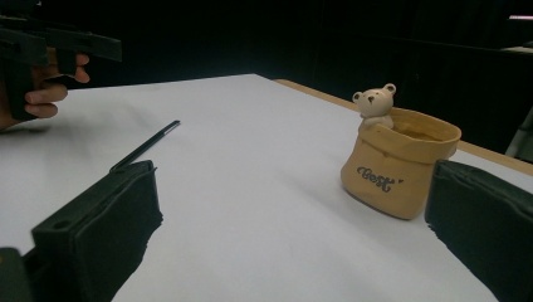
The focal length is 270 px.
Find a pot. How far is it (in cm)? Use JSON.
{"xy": [396, 162], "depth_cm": 21.8}
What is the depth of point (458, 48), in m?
0.961
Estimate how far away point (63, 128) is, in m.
0.355
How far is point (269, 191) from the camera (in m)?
0.266
